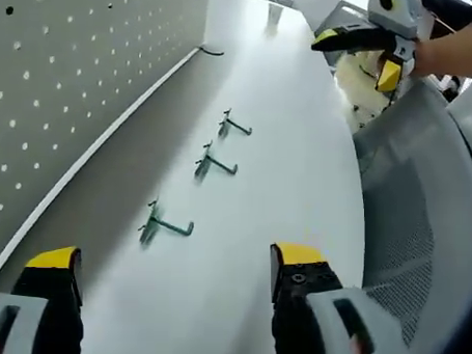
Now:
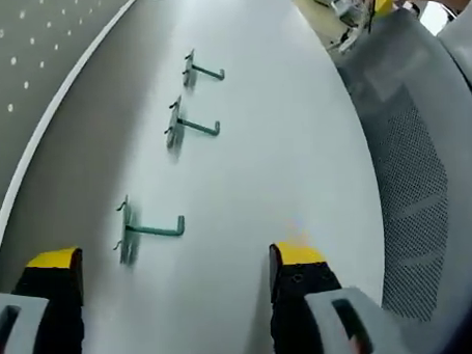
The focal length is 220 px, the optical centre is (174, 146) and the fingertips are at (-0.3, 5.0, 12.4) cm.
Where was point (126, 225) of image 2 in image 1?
[151, 216]
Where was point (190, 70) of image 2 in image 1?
[225, 122]
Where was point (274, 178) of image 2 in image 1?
[271, 214]
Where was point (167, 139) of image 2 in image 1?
[196, 168]
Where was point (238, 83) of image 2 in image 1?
[262, 140]
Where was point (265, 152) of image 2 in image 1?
[268, 194]
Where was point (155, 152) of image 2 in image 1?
[184, 174]
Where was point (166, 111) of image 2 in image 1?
[200, 149]
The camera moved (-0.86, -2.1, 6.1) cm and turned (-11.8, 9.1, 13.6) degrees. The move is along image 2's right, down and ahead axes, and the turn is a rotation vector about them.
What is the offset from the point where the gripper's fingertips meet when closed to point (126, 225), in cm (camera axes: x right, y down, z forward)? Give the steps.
In image 1: (151, 216)
Lens distortion: small
Without the rotation = (151, 216) rotated by (11.8, -9.1, -13.6) degrees = (129, 177)
Shift in y = 177 - 225 = -48 px
Pixels from centre = 177 - 146 = 31 px
Depth = (focal length * move down - pixels from centre * move ahead) / shift = (220 * (-2.1) - 31 * 6.1) / (-48) = (-462 - 189.1) / (-48) = -651.1 / (-48) = 13.6 cm
Right of the camera ~ -3.2 cm
Down from the camera ~ 5.2 cm
Offset = (right, down, depth) - fingertips = (-3.2, 5.2, 13.6) - (-0.3, 5.0, 12.4) = (-2.9, 0.2, 1.2) cm
Would closing now pinch that exact spot? maybe
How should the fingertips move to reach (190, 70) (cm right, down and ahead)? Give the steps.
In image 1: (225, 122)
Lens distortion: too large to triangulate
Depth by eye ~ 20.9 cm
Right of the camera ~ 1.6 cm
Down from the camera ~ -7.6 cm
Offset = (right, down, depth) - fingertips = (1.6, -7.6, 20.9) - (-0.3, 5.0, 12.4) = (1.9, -12.6, 8.5) cm
Would closing now pinch that exact spot? no
